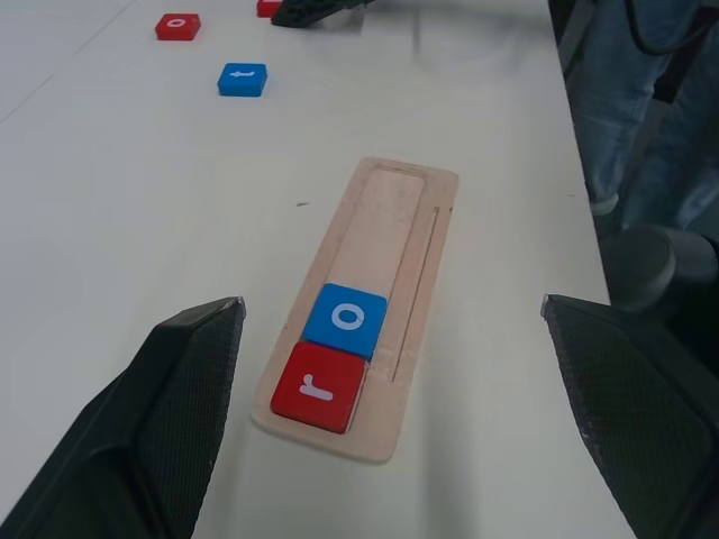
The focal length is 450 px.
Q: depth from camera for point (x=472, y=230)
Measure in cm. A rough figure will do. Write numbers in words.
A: twenty-one centimetres
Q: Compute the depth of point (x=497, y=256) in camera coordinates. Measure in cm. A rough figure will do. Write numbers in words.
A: twenty centimetres
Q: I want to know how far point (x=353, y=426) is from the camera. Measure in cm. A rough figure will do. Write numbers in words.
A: fifteen centimetres
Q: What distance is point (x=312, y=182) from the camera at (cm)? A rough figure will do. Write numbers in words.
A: twenty-four centimetres
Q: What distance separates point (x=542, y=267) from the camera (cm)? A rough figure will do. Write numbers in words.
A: twenty centimetres
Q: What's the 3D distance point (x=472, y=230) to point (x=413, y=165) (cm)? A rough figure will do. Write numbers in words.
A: five centimetres
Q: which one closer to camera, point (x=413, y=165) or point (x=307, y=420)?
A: point (x=307, y=420)
